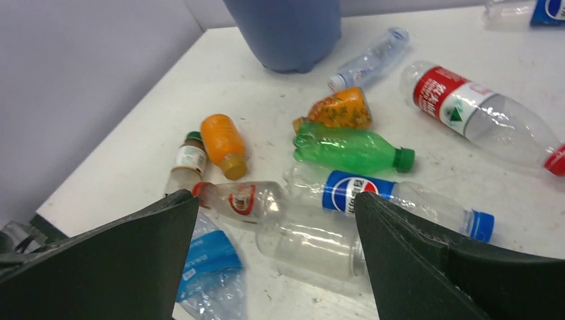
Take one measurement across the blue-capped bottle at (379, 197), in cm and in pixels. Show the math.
Actual size ≈ 23.1 cm
Endpoints: (284, 178), (493, 221)
Size in the image = sqrt((493 - 284)^2 + (221 - 178)^2) = 213 px
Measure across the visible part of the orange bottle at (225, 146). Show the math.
Actual size ≈ 6.1 cm
Endpoints: (208, 153), (242, 140)
Size in the image = sqrt((242 - 208)^2 + (153 - 140)^2) = 36 px
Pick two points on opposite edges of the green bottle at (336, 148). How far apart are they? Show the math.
Actual size ≈ 15.7 cm
Endpoints: (293, 142), (413, 159)
Size in the image = sqrt((413 - 293)^2 + (159 - 142)^2) = 121 px
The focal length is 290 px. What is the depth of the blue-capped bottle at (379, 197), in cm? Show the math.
Depth = focal length * actual size / size in the image = 290 * 23.1 / 213 = 31.5 cm
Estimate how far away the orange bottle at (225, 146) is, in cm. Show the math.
Depth = focal length * actual size / size in the image = 290 * 6.1 / 36 = 49.1 cm
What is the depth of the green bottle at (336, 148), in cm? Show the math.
Depth = focal length * actual size / size in the image = 290 * 15.7 / 121 = 37.6 cm
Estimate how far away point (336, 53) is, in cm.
60.9
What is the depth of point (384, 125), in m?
0.448
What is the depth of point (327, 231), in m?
0.317
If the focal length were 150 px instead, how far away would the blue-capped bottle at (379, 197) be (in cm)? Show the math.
Depth = focal length * actual size / size in the image = 150 * 23.1 / 213 = 16.3 cm
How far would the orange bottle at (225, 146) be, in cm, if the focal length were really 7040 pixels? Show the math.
Depth = focal length * actual size / size in the image = 7040 * 6.1 / 36 = 1192.9 cm
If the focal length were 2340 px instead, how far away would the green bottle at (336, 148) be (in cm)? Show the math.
Depth = focal length * actual size / size in the image = 2340 * 15.7 / 121 = 303.6 cm
